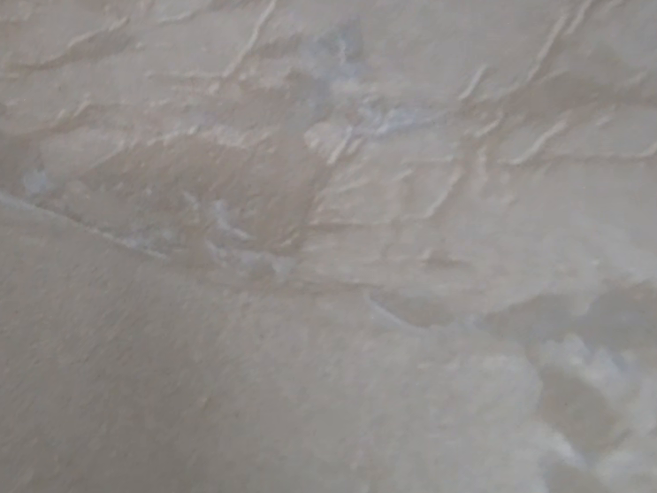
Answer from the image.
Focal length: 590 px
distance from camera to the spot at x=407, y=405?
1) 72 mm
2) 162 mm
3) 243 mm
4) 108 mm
4)
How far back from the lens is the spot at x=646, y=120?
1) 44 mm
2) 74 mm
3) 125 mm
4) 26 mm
3)
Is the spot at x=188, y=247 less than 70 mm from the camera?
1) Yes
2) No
2)
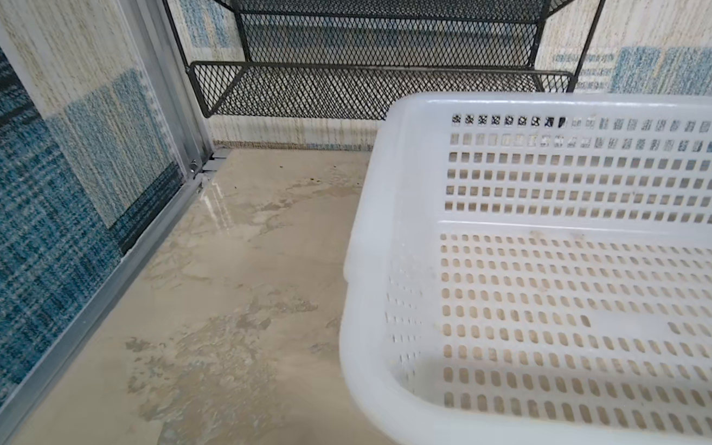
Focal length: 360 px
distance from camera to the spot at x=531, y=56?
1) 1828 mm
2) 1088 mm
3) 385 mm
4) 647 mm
3)
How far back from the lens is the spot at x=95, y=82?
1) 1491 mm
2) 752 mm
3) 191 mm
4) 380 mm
4)
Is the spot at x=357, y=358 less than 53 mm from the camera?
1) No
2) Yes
1)
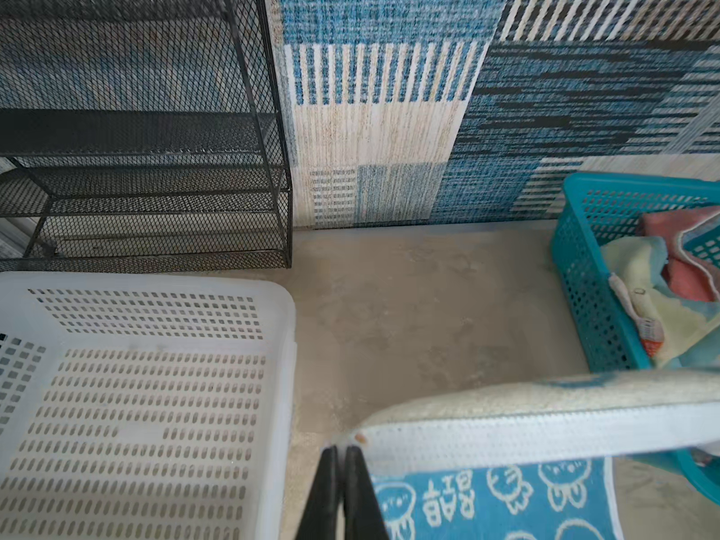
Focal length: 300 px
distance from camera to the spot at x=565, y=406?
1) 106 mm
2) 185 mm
1)
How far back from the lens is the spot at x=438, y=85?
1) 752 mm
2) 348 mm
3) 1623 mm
2)
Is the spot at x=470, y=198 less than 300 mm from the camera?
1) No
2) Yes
1)
